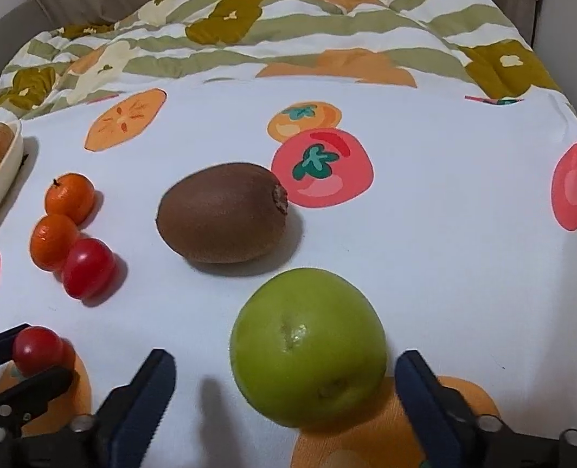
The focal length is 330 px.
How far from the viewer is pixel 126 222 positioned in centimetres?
19.3

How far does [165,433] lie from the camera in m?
0.121

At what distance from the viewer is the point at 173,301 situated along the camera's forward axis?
157 millimetres

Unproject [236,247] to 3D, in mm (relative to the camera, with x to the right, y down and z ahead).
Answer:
(-22, 6, 143)

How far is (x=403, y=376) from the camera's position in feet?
0.324

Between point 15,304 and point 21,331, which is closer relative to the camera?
point 21,331

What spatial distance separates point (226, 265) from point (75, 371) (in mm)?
104

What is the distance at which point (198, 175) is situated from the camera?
0.505ft

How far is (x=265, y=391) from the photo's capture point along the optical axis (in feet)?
0.295

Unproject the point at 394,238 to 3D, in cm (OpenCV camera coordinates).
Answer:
(5.1, 0.1, 15.6)

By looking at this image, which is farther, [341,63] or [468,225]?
[341,63]

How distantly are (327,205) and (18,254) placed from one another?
23.9cm

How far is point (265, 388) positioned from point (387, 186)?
126mm

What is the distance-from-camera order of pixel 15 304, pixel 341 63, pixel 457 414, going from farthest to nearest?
pixel 341 63 > pixel 15 304 > pixel 457 414

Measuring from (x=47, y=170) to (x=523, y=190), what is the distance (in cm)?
37.6

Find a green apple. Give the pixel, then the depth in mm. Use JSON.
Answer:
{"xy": [307, 346], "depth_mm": 87}

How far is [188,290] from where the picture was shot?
0.159m

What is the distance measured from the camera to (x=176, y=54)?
0.732 metres
